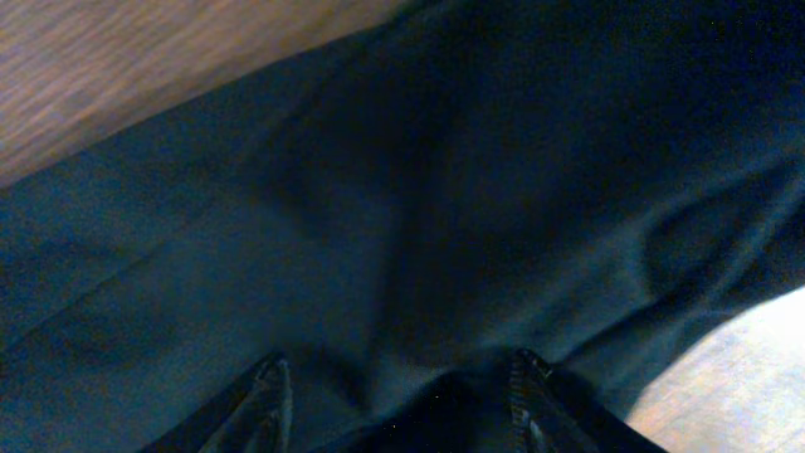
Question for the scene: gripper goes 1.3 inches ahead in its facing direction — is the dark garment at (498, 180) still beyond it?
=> Yes
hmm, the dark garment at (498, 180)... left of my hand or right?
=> For the dark garment at (498, 180), it's right.
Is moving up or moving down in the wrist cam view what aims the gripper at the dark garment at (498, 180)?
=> Looks like up.
